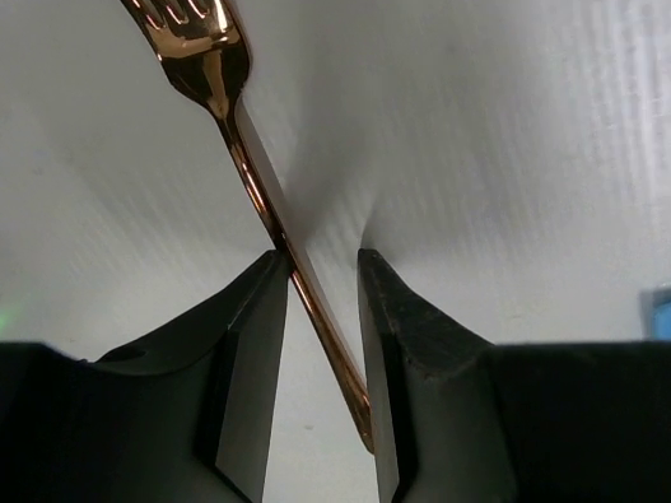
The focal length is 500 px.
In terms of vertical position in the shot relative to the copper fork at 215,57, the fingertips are further down.
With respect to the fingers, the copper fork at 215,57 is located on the left.
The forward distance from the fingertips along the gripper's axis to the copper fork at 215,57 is 17 mm.
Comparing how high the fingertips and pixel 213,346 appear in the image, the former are higher.
